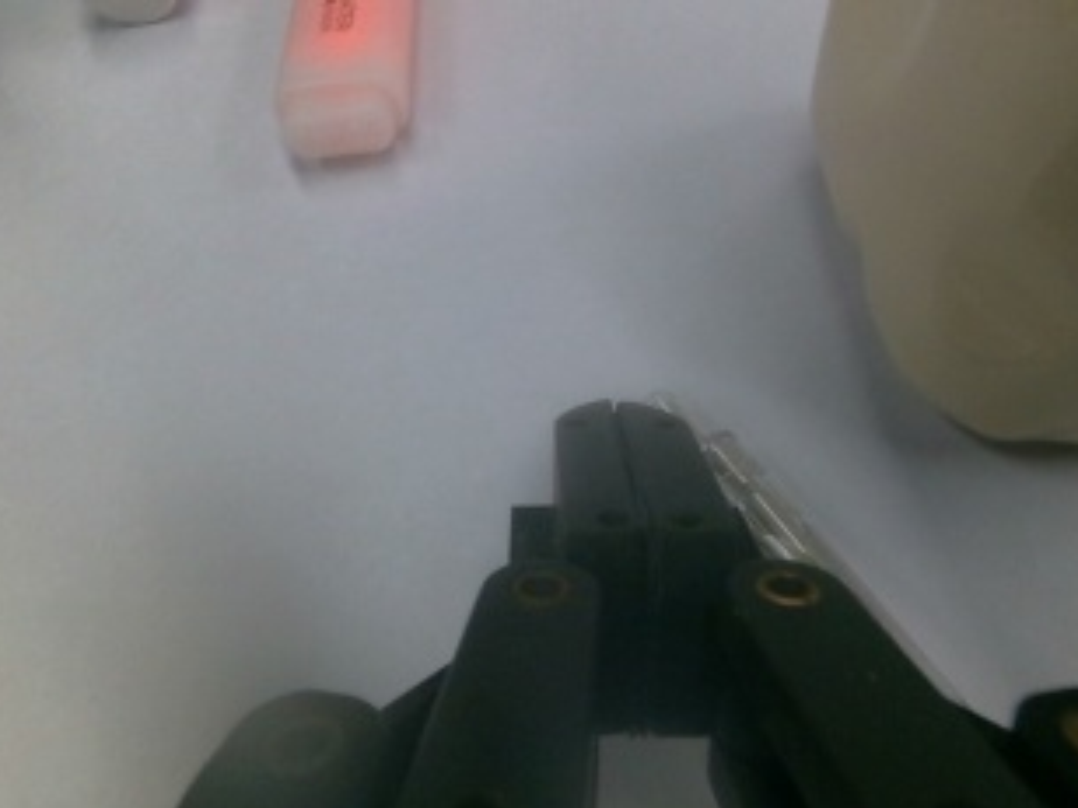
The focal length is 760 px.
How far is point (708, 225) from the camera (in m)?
0.135
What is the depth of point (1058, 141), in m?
0.067
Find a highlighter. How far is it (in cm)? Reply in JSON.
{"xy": [348, 68], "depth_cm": 14.3}
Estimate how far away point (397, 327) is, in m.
0.132
